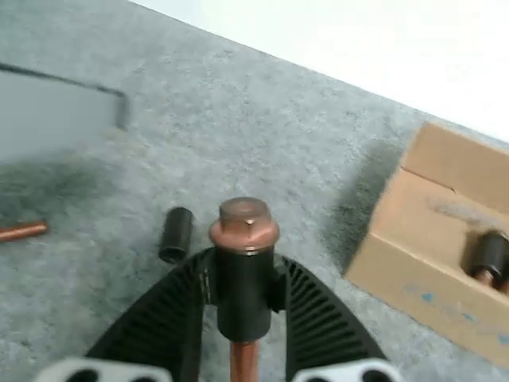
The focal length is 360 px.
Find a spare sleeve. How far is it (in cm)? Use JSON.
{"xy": [175, 234], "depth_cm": 22.8}
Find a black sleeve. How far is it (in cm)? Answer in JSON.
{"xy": [242, 290], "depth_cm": 10.3}
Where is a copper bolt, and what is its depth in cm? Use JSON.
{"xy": [244, 224], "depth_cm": 9.5}
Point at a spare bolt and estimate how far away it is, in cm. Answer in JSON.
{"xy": [18, 231], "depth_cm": 21.9}
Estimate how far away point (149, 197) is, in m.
0.261
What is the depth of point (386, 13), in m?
0.388
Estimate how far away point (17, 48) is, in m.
0.387
